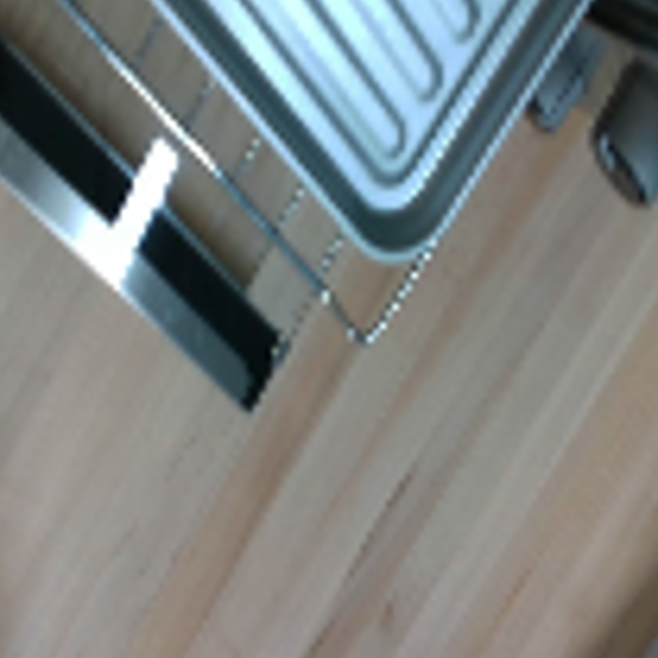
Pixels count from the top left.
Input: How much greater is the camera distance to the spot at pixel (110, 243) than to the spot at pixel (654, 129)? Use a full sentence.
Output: Behind the spot at pixel (654, 129), at a greater camera distance, sits the spot at pixel (110, 243), by 5.5 centimeters.
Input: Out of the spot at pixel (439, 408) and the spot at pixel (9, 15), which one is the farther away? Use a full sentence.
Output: Comparing the spot at pixel (439, 408) with the spot at pixel (9, 15), the object at greater depth is the spot at pixel (439, 408).
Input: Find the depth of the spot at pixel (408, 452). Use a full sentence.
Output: The distance from the camera to the spot at pixel (408, 452) is 46.3 centimeters.
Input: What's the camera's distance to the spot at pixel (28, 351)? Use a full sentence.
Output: Relative to the camera, the spot at pixel (28, 351) sits at a depth of 36.2 centimeters.
